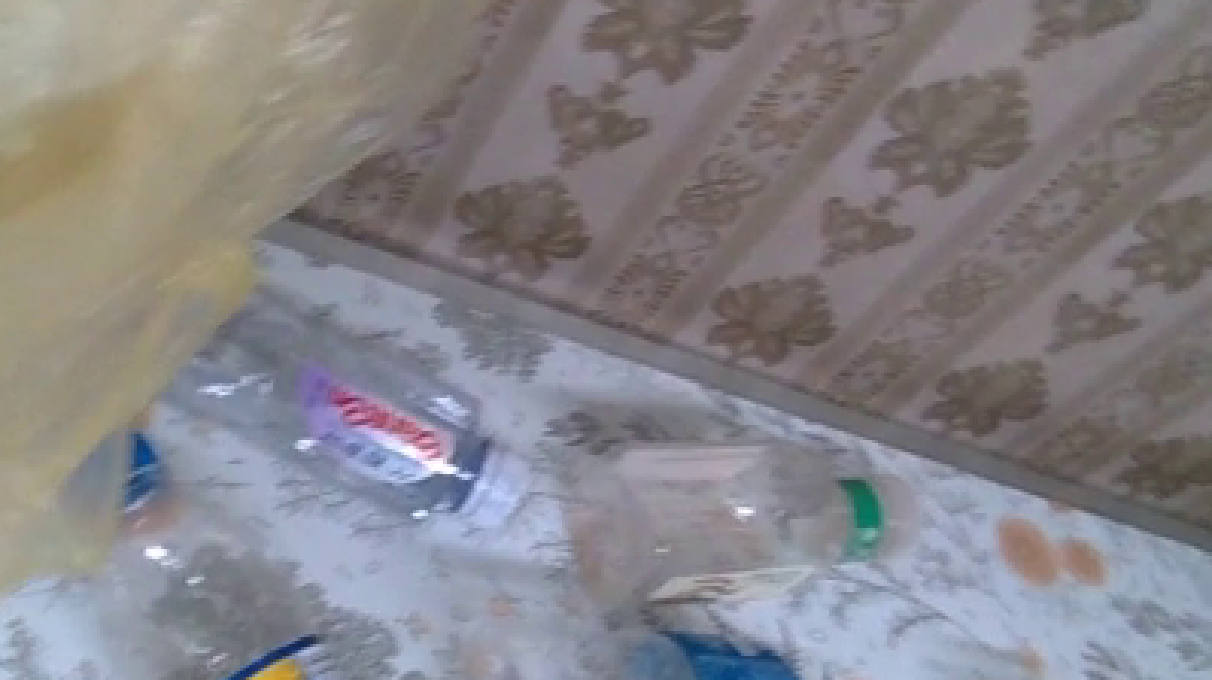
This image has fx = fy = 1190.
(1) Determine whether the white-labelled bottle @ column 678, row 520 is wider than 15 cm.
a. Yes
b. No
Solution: b
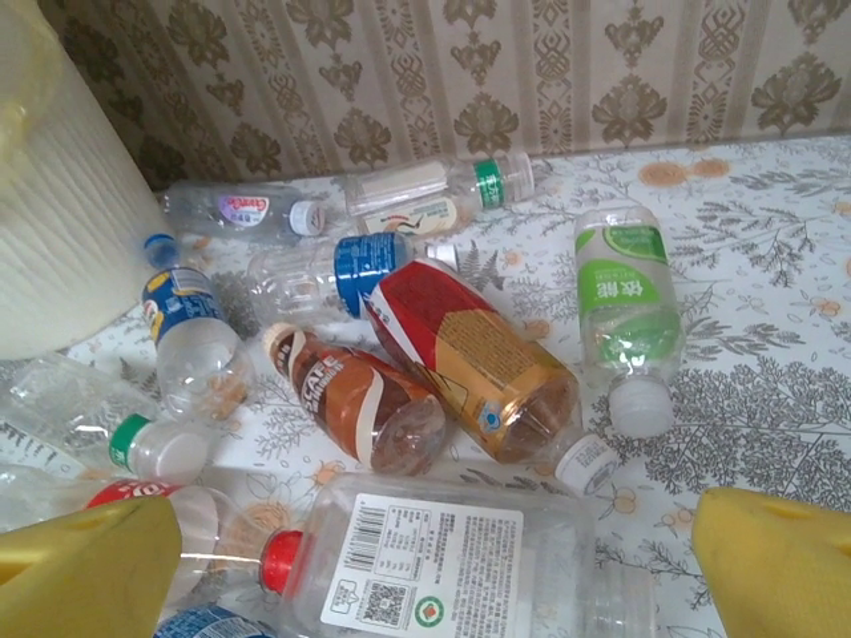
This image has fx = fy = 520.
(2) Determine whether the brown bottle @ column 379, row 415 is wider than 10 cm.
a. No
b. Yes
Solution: a
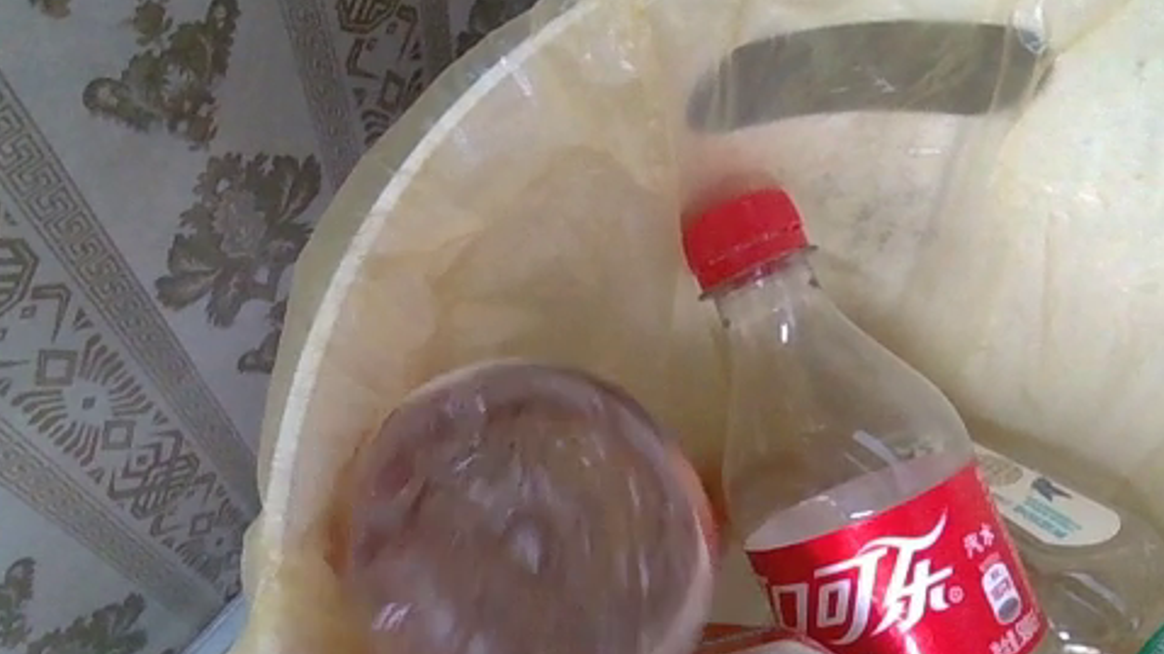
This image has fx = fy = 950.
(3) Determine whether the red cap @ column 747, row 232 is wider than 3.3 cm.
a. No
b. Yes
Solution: a
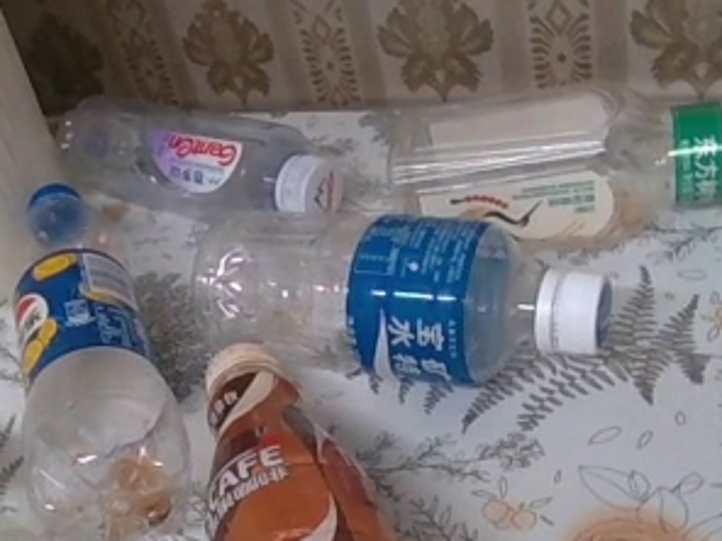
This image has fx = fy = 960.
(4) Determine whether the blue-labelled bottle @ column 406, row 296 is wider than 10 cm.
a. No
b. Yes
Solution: a
